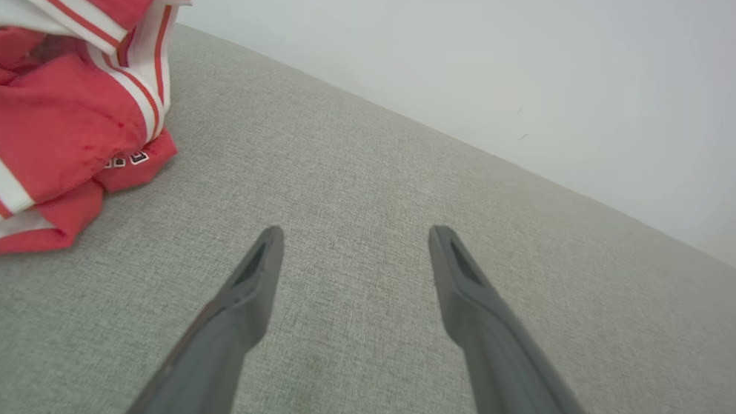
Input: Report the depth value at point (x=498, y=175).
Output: About 0.402m.
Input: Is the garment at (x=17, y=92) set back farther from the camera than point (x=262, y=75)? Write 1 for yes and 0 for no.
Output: 0
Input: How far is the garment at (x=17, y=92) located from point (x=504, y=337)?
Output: About 0.204m.
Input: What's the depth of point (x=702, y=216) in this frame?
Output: About 0.676m.
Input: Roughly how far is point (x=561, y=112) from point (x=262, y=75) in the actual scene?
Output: About 0.479m.
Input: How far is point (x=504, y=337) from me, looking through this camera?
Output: About 0.070m.
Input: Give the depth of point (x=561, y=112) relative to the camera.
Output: About 0.595m.
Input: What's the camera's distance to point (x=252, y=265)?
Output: About 0.091m.
